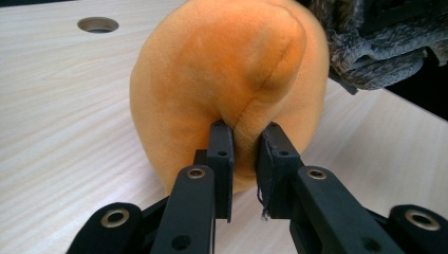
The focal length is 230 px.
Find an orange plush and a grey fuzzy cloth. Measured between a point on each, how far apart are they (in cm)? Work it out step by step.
Orange plush: pixel (232, 64), depth ≈ 8.5 cm
Grey fuzzy cloth: pixel (377, 58), depth ≈ 13.4 cm
Gap in the image plane ≈ 8.9 cm
Depth gap = 13.4 - 8.5 = 4.9 cm
Distance = √(gap in the image plane² + depth gap²) = √(8.9² + 4.9²) = 10.2 cm
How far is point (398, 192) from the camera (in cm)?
20.6
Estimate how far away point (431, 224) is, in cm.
5.4
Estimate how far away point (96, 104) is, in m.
0.207
